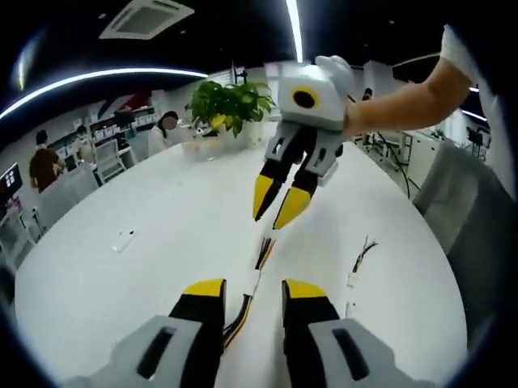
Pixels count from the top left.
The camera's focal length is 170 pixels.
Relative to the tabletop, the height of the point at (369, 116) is 16.9 cm.
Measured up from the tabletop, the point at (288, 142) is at 13.2 cm.
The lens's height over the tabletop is 17.5 cm.
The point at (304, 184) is 9.8 cm above the tabletop.
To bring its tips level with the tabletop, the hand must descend 6.8 cm.
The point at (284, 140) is 13.4 cm above the tabletop.
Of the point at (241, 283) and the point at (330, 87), the point at (241, 283) is lower.
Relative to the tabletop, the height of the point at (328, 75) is 21.0 cm.
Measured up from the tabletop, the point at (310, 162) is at 11.4 cm.
